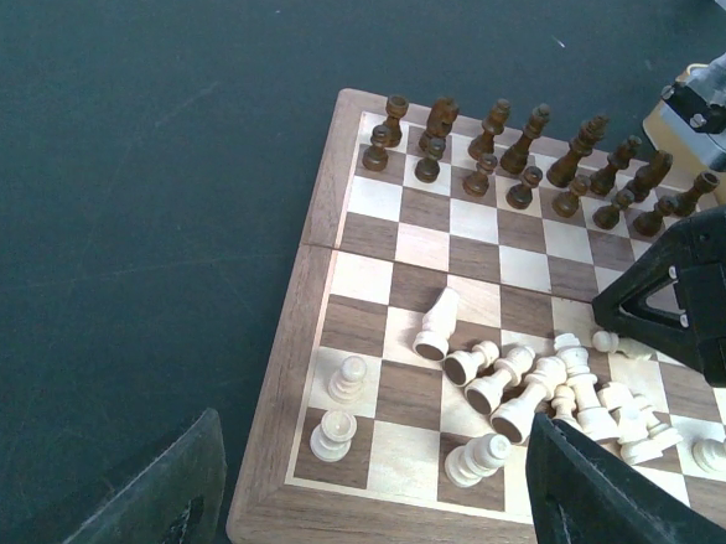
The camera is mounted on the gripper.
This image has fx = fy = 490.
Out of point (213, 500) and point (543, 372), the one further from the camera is point (543, 372).
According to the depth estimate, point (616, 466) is 6.9 centimetres from the camera.
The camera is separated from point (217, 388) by 23.7 centimetres.
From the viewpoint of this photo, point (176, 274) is 26.8 centimetres away.
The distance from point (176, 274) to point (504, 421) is 18.5 centimetres.
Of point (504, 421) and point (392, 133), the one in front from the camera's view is point (504, 421).
